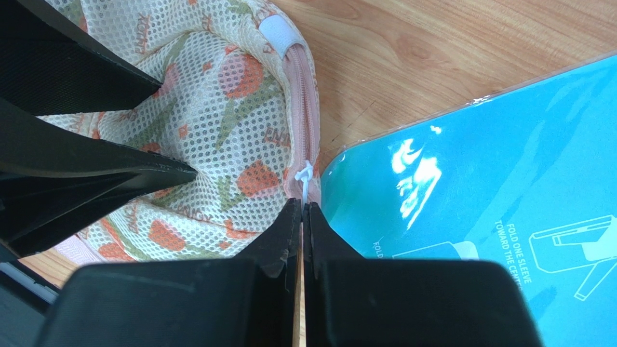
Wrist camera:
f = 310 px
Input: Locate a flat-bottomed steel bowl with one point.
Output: I'd need a view that shows the flat-bottomed steel bowl, and this one doesn't.
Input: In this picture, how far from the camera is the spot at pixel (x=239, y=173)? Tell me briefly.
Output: Roughly 15.6 cm.
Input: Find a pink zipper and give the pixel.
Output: (x=301, y=93)
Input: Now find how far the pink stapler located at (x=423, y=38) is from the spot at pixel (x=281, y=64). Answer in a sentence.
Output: I can't tell, because I don't see any pink stapler.
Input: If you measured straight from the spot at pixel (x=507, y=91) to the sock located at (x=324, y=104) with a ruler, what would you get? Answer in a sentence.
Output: I can't find the sock in this picture.
